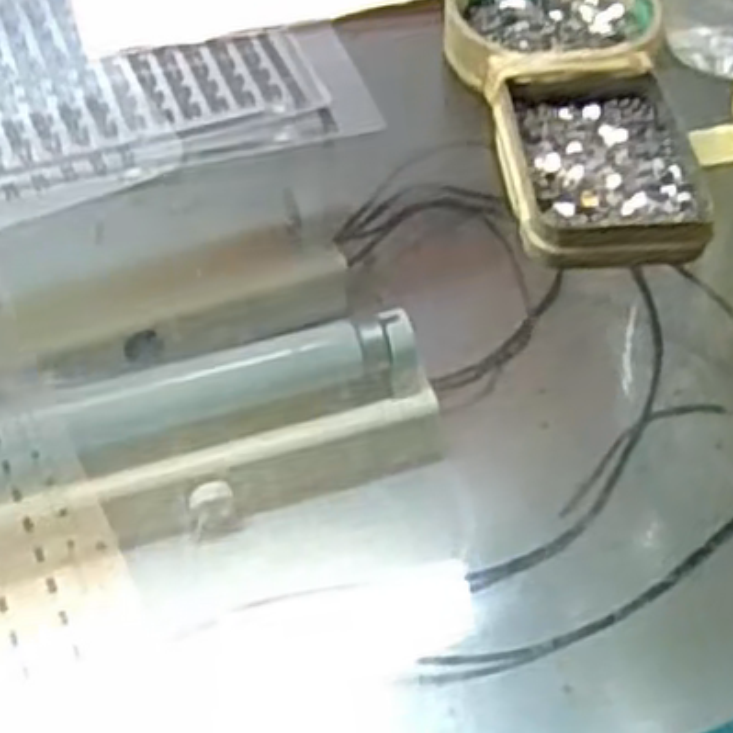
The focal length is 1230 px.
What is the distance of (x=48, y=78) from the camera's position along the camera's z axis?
0.469 m

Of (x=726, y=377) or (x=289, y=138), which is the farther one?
(x=726, y=377)

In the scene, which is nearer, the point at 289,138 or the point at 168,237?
the point at 289,138

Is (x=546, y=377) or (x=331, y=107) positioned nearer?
(x=331, y=107)

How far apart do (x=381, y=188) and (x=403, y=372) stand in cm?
15.3

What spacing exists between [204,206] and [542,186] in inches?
11.74

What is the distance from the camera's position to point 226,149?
17.31 inches

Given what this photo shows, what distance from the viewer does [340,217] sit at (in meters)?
0.649

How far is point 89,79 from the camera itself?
1.535 ft

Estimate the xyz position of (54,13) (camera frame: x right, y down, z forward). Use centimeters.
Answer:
(-12.9, -14.6, 50.1)

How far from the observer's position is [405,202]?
0.658 m

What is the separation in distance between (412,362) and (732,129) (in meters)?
0.166

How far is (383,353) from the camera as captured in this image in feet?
1.715

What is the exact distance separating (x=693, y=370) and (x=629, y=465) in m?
0.069

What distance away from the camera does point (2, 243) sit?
651 millimetres

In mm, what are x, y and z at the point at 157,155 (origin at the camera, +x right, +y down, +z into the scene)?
(-74, -75, 433)

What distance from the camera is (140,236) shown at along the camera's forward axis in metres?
0.669

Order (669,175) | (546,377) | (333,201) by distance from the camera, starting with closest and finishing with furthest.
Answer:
(669,175) → (546,377) → (333,201)

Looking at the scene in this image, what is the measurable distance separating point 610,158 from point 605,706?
36.4 centimetres

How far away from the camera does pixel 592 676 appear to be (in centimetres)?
68.3

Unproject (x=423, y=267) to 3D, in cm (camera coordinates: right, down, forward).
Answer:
(3.0, -5.3, 64.9)

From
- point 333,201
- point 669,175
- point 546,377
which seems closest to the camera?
point 669,175

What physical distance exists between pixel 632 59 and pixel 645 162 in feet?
0.150
